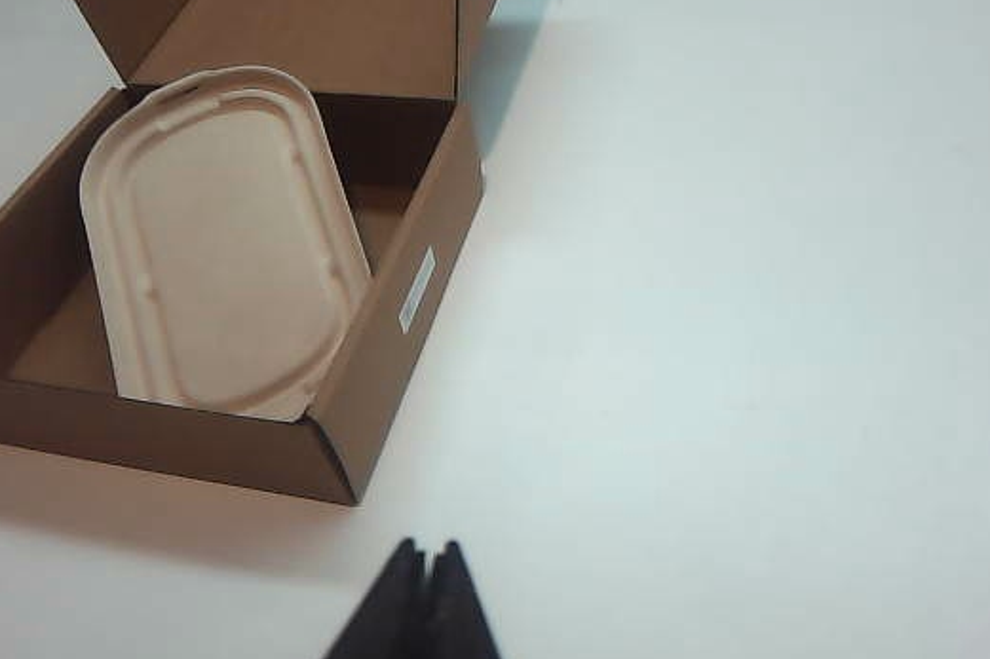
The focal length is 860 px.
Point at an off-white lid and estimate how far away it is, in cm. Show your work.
Position in the image: (227, 244)
Edges: (96, 276), (353, 225)
Span in the image = √((353 − 96)² + (276 − 225)²) = 262 px
Real span ≈ 12.5 cm
Depth = focal length × real span ÷ span in the image = 860 × 12.5 ÷ 262 = 41.0 cm
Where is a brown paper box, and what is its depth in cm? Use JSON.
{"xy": [379, 338], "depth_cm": 34.3}
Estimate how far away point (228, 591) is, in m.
0.331
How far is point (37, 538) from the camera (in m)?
0.359
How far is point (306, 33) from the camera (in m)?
0.478
